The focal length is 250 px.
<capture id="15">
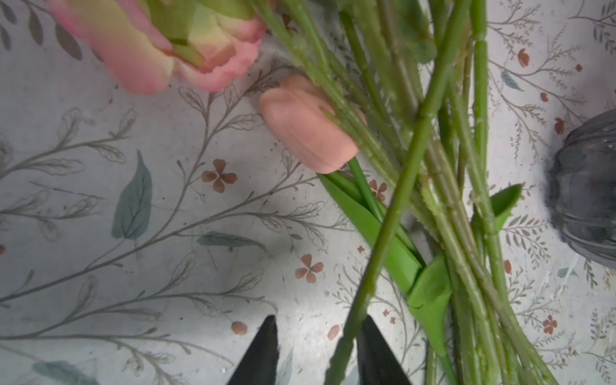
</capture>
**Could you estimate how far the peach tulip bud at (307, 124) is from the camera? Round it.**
Roughly 10 centimeters from the viewpoint.

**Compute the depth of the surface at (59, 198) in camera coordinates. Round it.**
Depth: 10 centimeters.

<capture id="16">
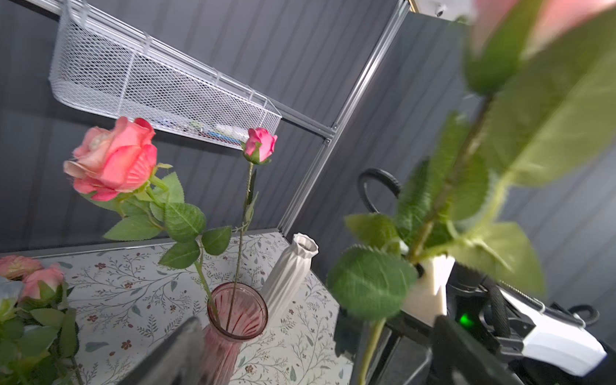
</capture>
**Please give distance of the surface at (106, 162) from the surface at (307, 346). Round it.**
About 64 centimeters apart.

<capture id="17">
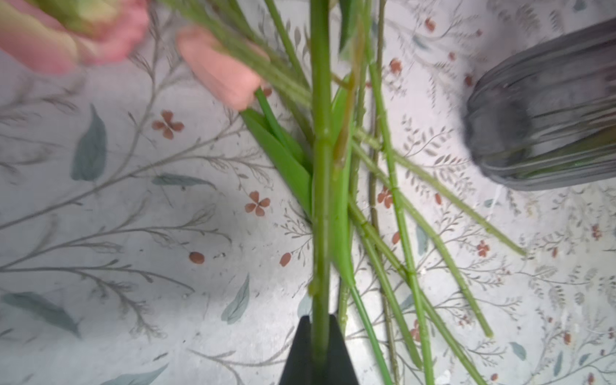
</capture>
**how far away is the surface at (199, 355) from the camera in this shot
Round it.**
It's 14 centimeters away.

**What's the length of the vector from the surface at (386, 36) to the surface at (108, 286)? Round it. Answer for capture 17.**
About 23 centimeters.

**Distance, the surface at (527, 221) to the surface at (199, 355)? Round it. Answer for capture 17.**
Close to 29 centimeters.

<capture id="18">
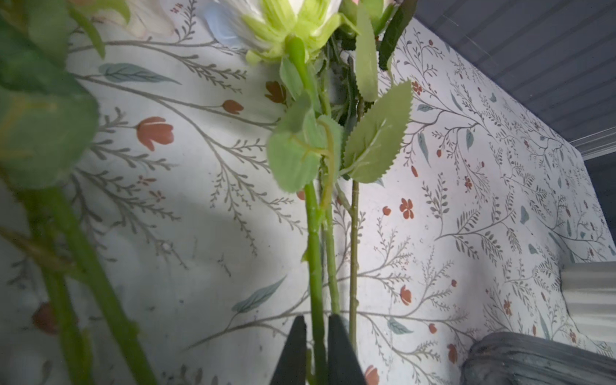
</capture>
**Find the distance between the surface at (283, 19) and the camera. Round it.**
It's 11 centimeters away.

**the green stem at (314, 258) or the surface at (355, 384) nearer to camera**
the surface at (355, 384)

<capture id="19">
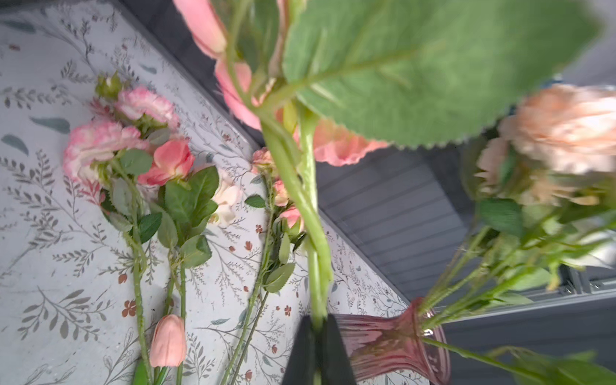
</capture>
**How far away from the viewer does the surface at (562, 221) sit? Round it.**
About 23 centimeters.

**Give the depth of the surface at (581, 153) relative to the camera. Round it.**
About 16 centimeters from the camera.

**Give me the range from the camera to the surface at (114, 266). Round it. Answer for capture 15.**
It's about 11 centimeters away.

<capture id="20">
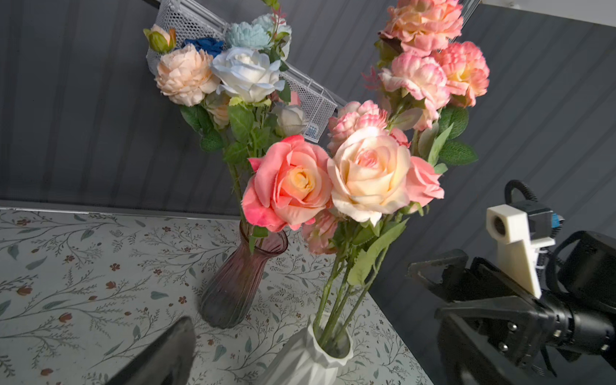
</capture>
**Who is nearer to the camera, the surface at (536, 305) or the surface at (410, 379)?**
Going with the surface at (536, 305).

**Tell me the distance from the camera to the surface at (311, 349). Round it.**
Roughly 32 centimeters.

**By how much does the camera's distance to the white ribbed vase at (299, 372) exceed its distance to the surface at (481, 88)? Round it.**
Around 6 centimeters, I think.

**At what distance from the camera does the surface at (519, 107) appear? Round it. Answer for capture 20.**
That's 67 centimeters.

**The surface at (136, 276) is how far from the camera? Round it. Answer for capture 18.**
I'd say 10 centimeters.

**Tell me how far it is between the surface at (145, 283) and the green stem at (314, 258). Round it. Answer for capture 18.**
Around 7 centimeters.

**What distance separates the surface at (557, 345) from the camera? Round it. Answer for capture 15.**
About 18 centimeters from the camera.

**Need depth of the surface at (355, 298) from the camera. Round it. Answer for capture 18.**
The camera is 15 centimeters from the surface at (355, 298).

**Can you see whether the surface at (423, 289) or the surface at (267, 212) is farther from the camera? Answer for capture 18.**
The surface at (423, 289) sits farther back.

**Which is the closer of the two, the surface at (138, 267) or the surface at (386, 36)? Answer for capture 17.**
The surface at (138, 267) is closer to the camera.

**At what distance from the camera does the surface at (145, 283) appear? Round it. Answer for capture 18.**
Roughly 10 centimeters from the viewpoint.

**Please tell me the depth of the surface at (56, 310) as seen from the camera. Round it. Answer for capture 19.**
It's about 24 centimeters away.

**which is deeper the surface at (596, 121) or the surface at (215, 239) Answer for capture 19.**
The surface at (215, 239) is deeper.

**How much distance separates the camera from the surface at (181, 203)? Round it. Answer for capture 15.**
I'd estimate 11 centimeters.

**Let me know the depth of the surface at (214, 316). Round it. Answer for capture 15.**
Looks like 12 centimeters.

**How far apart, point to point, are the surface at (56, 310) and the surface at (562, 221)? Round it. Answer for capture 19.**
Just about 48 centimeters.

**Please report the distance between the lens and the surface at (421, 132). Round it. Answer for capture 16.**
The camera is 79 centimeters from the surface at (421, 132).

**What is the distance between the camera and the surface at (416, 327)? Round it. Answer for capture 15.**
That's 15 centimeters.

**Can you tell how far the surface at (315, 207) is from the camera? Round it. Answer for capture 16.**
I'd estimate 104 centimeters.

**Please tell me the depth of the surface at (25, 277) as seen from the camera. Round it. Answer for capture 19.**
Maybe 23 centimeters.

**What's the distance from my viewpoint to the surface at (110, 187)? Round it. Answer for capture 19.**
28 centimeters from the camera.

